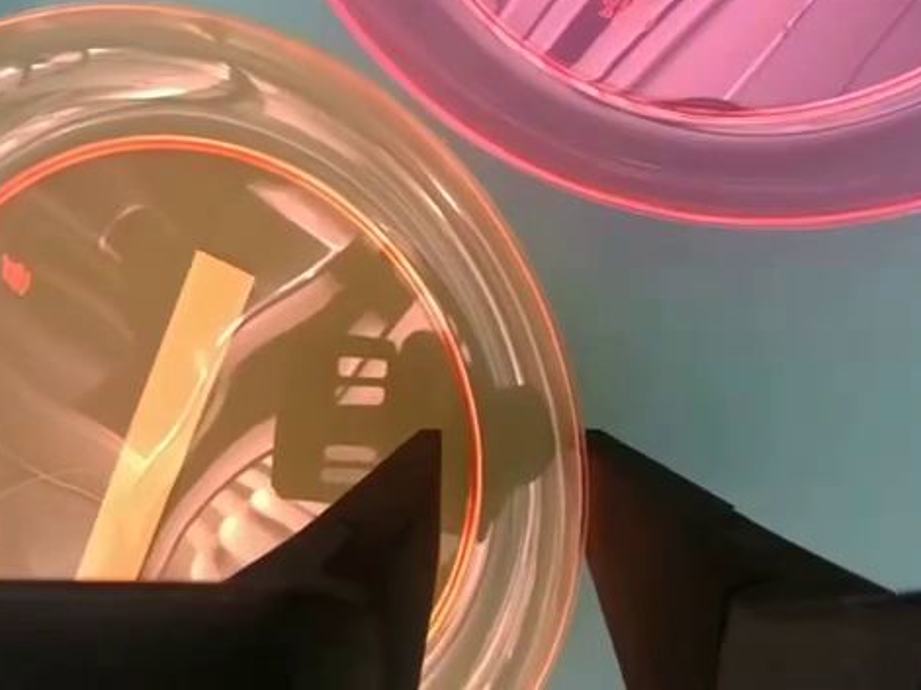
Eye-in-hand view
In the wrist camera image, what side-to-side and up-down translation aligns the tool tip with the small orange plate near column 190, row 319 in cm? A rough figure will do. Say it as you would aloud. Six centimetres left; two centimetres up
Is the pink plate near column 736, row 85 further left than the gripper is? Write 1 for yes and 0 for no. 0
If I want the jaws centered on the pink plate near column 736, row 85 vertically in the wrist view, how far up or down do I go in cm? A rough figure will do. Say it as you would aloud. Six centimetres up
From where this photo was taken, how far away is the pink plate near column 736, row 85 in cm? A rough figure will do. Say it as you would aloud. Nine centimetres
